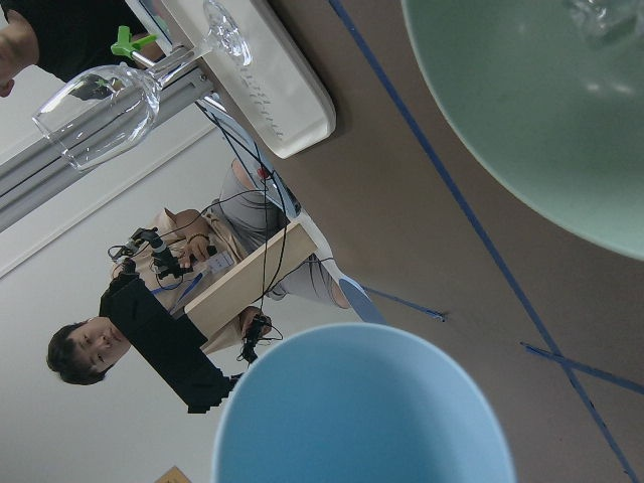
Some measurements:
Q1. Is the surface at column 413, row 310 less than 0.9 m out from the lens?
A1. yes

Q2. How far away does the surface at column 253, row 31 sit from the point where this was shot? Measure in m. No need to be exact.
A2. 0.42 m

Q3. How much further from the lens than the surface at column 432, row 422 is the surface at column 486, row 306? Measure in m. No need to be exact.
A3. 0.23 m

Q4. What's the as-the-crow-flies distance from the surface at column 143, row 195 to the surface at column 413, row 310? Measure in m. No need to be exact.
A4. 2.08 m

